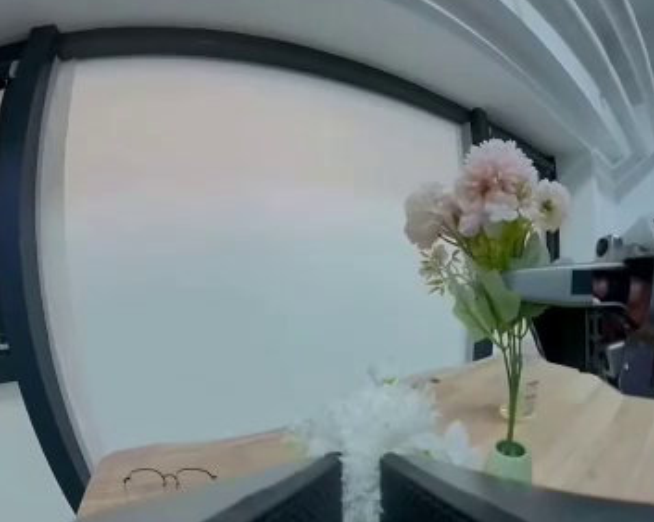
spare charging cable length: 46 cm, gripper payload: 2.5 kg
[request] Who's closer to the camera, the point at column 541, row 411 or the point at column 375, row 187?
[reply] point at column 541, row 411
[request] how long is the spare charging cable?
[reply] The spare charging cable is 46 cm long.
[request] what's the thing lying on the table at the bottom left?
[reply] It's a pair of glasses with thin dark frames.
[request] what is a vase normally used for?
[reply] It's used to hold and display flowers.
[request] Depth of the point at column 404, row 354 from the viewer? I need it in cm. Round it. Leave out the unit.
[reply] 107
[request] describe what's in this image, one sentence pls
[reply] A wrist or gripper camera view of a wooden table with a pair of glasses and pink and white flowers in a green vase, while the gripper's jaws hold a white flower in front of a large pale panel with a dark frame.
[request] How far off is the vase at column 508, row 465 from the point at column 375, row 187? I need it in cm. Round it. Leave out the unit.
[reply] 97
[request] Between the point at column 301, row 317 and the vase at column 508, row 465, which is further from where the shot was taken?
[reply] point at column 301, row 317
